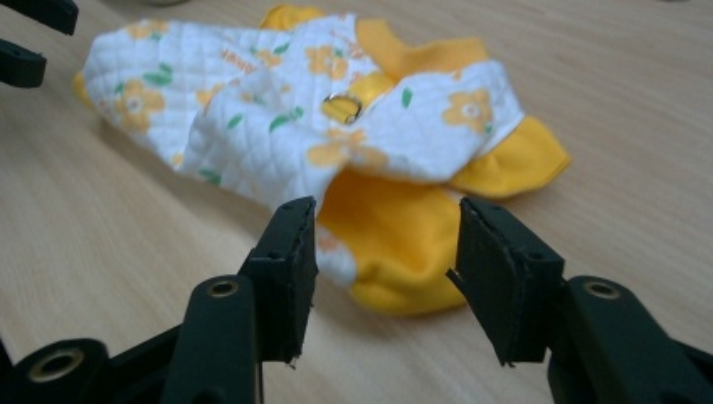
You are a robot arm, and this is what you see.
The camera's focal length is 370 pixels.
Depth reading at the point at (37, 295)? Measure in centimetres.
17.2 centimetres
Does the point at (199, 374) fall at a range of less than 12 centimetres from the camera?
yep
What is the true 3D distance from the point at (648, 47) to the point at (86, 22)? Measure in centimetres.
46.5 centimetres
